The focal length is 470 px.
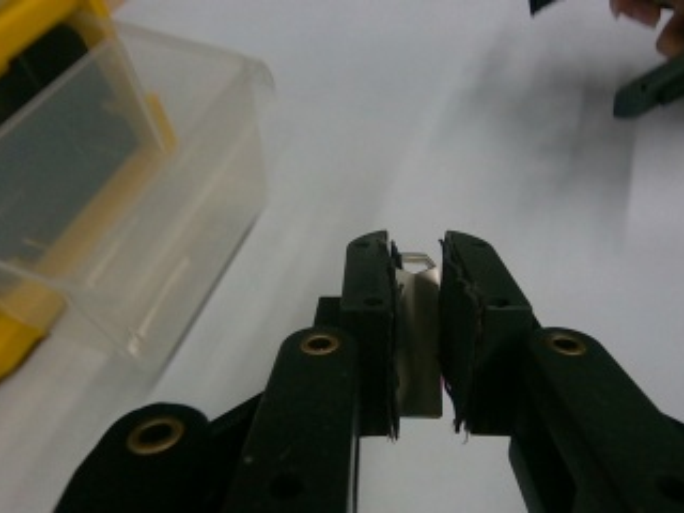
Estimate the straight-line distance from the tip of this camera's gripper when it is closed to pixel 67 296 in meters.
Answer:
0.101

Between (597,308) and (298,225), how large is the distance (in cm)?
17.2

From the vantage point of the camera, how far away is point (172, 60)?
21.3cm

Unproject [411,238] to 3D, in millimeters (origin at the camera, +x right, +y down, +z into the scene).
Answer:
(41, -11, 267)

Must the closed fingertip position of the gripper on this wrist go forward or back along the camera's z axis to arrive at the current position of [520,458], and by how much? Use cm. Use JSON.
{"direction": "back", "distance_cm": 3.8}

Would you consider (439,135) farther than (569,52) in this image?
No

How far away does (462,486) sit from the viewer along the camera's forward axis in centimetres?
19.4

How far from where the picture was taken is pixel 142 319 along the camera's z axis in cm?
18.3

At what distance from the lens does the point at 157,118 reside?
0.817ft

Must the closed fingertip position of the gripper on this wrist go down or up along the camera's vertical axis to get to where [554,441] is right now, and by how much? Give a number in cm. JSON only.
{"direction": "down", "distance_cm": 1.7}

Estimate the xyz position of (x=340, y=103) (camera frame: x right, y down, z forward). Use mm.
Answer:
(0, -110, 336)

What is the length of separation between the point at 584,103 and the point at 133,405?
346 mm

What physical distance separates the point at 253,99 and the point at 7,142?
3.66 inches

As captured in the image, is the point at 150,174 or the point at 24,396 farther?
the point at 150,174

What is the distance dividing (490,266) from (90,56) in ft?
0.646

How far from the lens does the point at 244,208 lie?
0.246 meters

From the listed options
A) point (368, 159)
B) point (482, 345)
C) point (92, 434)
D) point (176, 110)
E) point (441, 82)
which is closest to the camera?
point (482, 345)

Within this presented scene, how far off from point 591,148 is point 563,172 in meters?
0.033

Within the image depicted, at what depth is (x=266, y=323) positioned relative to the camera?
0.241 metres

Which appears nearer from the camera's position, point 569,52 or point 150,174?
point 150,174

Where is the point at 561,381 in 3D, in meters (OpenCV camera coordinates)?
(0.030, 0.017, 0.062)

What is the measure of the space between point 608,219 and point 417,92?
16.0 centimetres

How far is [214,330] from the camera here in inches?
9.45

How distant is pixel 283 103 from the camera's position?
337mm

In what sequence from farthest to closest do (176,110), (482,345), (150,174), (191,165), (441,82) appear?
(441,82) → (150,174) → (176,110) → (191,165) → (482,345)

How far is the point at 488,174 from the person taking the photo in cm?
29.3

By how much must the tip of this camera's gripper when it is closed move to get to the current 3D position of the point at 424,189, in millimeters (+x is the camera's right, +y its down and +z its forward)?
(35, -50, 175)
